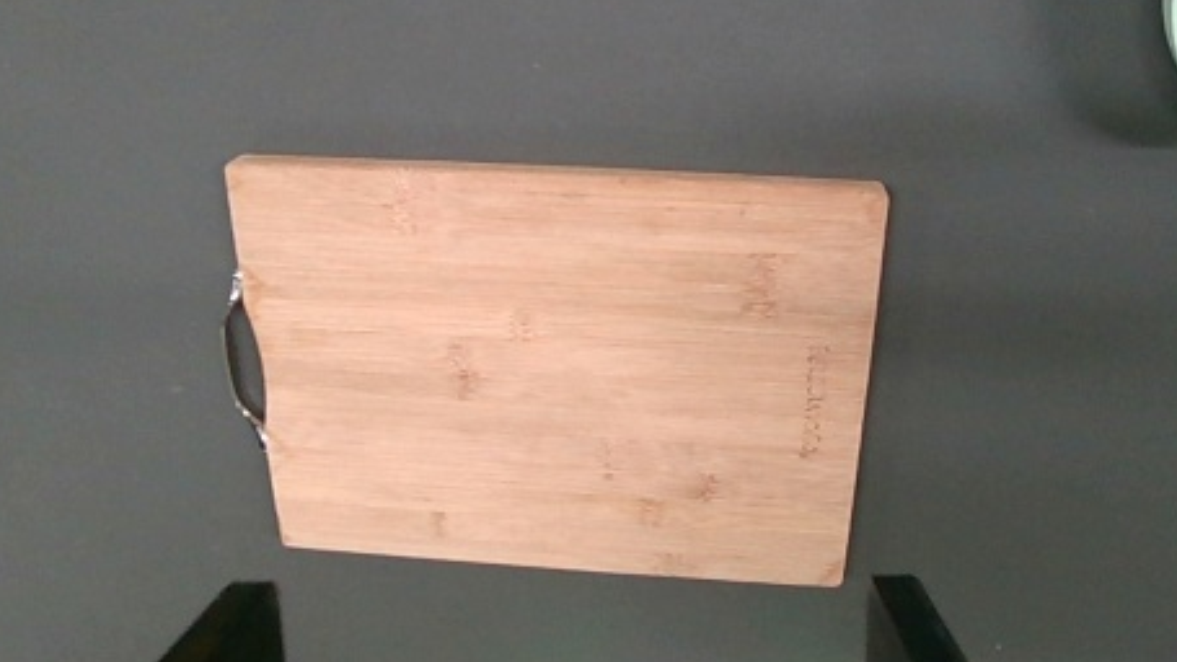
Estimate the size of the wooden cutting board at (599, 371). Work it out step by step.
Actual size ≈ 32.5 cm
Opposite edges: (261, 355), (865, 384)
Apparent size = √((865 - 261)² + (384 - 355)²) = 605 px
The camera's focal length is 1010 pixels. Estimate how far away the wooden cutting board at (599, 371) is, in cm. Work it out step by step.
Distance = focal length · actual size / apparent size = 1010 · 32.5 / 605 = 54.3 cm
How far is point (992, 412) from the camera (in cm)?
53.3
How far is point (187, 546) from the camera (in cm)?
61.4
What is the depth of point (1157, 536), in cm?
55.4
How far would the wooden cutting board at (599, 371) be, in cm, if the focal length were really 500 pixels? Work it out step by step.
Distance = focal length · actual size / apparent size = 500 · 32.5 / 605 = 26.9 cm
